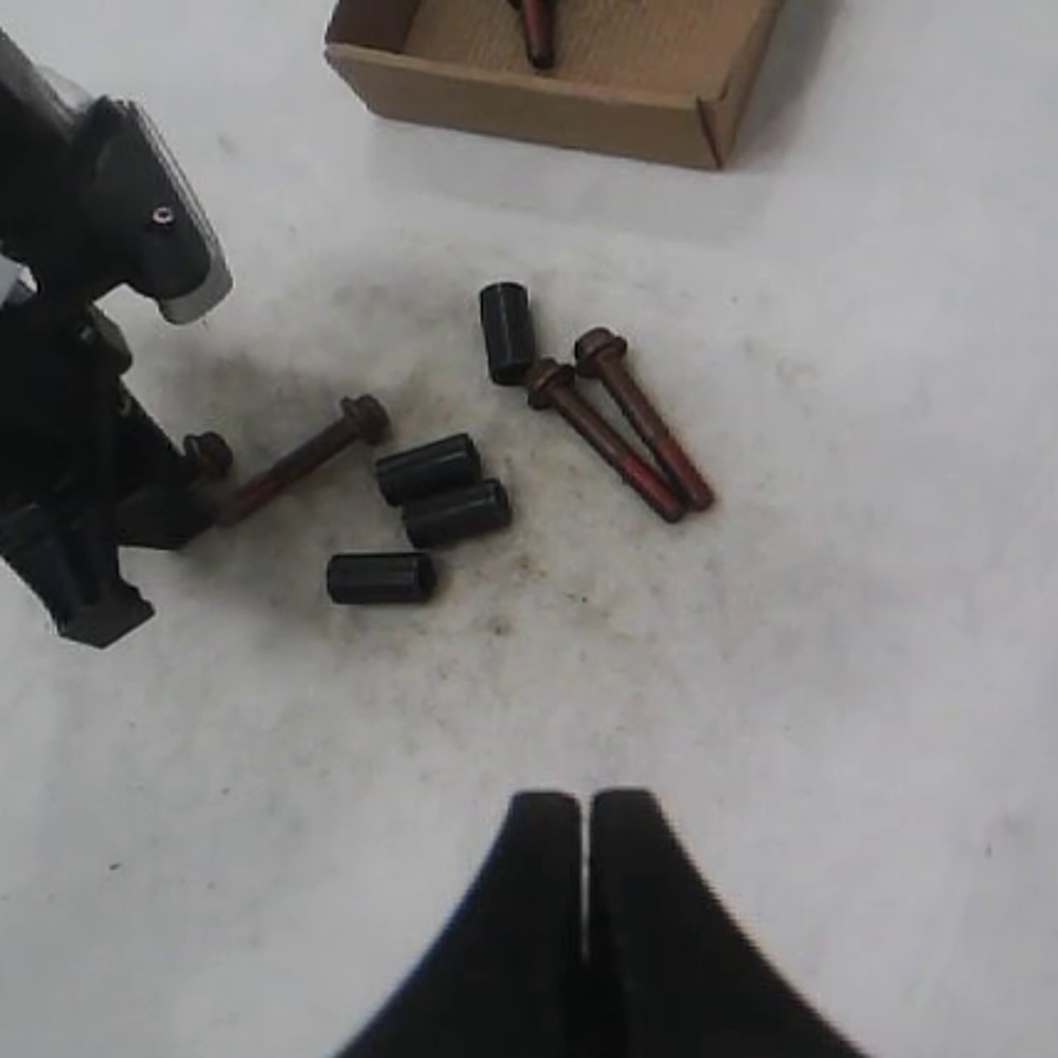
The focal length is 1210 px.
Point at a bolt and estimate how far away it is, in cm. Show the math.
Location: (600, 348)
Endpoints: (584, 334), (713, 491)
Size in pixels = √((713 − 584)² + (491 − 334)²) = 203 px
True size ≈ 7.1 cm
Distance from the camera = focal length × true size ÷ size in pixels = 1210 × 7.1 ÷ 203 = 42.3 cm
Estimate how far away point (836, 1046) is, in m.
0.075
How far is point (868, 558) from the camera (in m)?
0.387
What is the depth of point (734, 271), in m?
0.429
